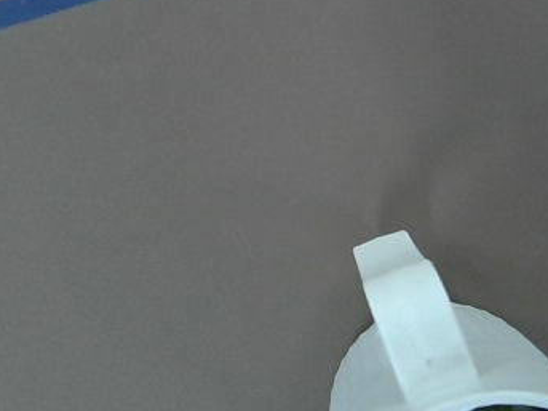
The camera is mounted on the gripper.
The surface at 221,264 is at a depth of 26.4 cm.
The surface at 500,215 sits 25.6 cm from the camera.
The surface at 387,43 has a depth from the camera of 25.3 cm.
